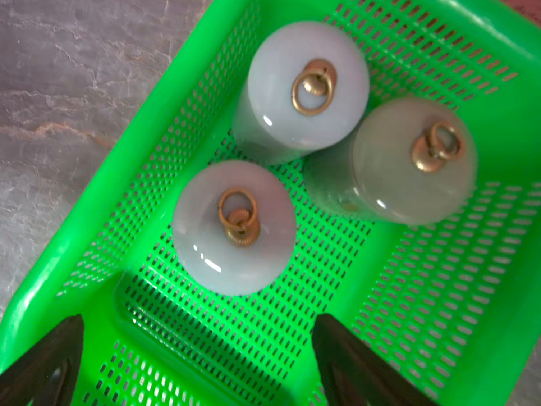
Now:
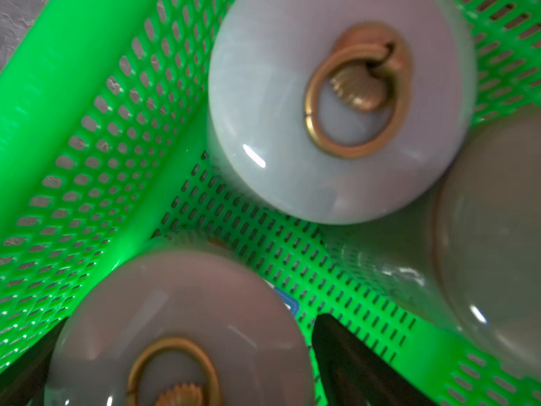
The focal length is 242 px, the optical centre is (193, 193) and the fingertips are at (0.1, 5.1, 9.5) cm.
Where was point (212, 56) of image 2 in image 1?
[250, 70]
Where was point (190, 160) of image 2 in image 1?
[220, 135]
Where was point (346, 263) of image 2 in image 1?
[319, 198]
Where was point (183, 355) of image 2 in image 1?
[241, 196]
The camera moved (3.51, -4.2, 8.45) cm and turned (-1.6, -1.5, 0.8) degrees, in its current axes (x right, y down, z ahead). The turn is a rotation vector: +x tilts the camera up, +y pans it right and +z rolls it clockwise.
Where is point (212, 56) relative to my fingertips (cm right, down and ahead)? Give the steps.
Same point in image 1: (250, 70)
Lens distortion: small
With the camera's turn undone = (250, 70) rotated by (1.6, 1.5, -0.8) degrees = (256, 60)
Parallax in x = 256 - 212 = 44 px
Pixels from centre = 256 - 193 = 63 px
Depth = (focal length * move right - pixels from centre * move ahead) / parallax = (242 * 3.51 - 63 * 8.45) / 44 = (849.42 - 532.35) / 44 = 317.07 / 44 = 7.2 cm
Right of the camera ~ 0.6 cm
Down from the camera ~ -3.8 cm
Offset = (right, down, depth) - fingertips = (0.6, -3.8, 7.2) - (0.1, 5.1, 9.5) = (0.5, -8.9, -2.3) cm
If I closed now, would that point be between the fingertips? no
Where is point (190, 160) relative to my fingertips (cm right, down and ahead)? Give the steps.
Same point in image 1: (220, 135)
Lens distortion: small
With the camera's turn undone = (220, 135) rotated by (1.6, 1.5, -0.8) degrees = (226, 127)
Parallax in x = 226 - 190 = 36 px
Pixels from centre = 226 - 193 = 33 px
Depth = (focal length * move right - pixels from centre * move ahead) / parallax = (242 * 3.51 - 33 * 8.45) / 36 = (849.42 - 278.85) / 36 = 570.57 / 36 = 15.8 cm
Right of the camera ~ -0.2 cm
Down from the camera ~ -2.0 cm
Offset = (right, down, depth) - fingertips = (-0.2, -2.0, 15.8) - (0.1, 5.1, 9.5) = (-0.3, -7.1, 6.3) cm
If I closed now, would that point be between the fingertips? no
